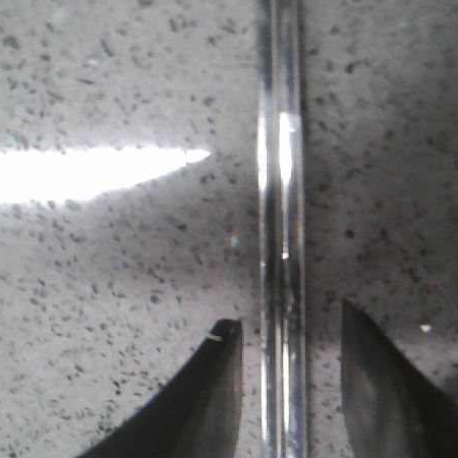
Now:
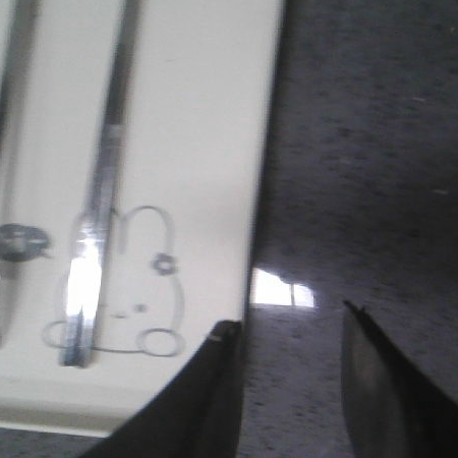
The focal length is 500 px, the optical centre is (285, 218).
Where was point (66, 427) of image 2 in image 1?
out of view
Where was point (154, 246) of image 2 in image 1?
out of view
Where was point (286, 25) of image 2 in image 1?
out of view
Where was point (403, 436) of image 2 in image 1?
on the gripper
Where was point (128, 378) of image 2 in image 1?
out of view
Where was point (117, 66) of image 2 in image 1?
out of view
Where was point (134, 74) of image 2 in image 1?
out of view
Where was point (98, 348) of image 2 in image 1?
out of view
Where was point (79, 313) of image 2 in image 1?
out of view
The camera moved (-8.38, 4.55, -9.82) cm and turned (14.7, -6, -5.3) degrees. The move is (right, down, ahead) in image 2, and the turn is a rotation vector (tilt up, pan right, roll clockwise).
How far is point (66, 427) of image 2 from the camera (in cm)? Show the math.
Match in image 1: out of view, so can't triangulate
Depth by eye: about 24.4 cm
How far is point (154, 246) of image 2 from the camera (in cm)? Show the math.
Match in image 1: out of view, so can't triangulate
Depth by eye: about 23.7 cm
